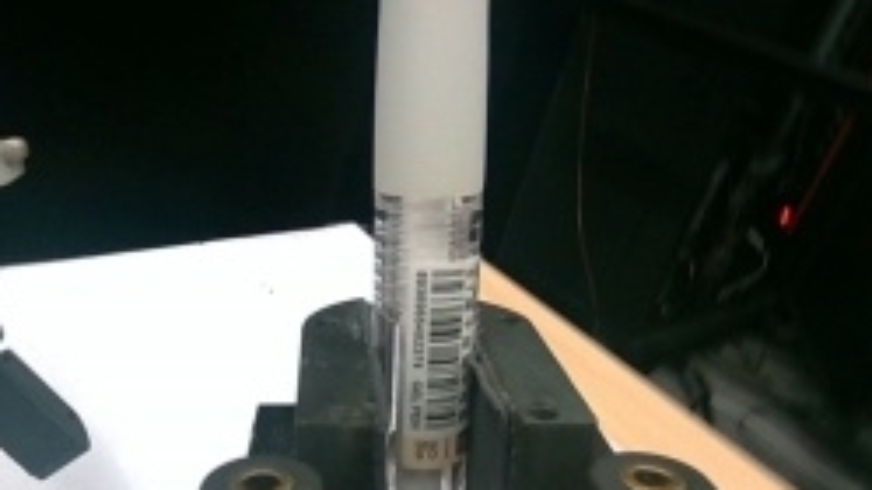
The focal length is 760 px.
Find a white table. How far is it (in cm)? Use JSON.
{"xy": [162, 323], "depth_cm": 41.5}
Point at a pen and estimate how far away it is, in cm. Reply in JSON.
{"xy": [436, 218], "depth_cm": 8.7}
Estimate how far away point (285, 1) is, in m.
0.729
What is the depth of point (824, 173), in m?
2.037
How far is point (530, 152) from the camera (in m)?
1.749
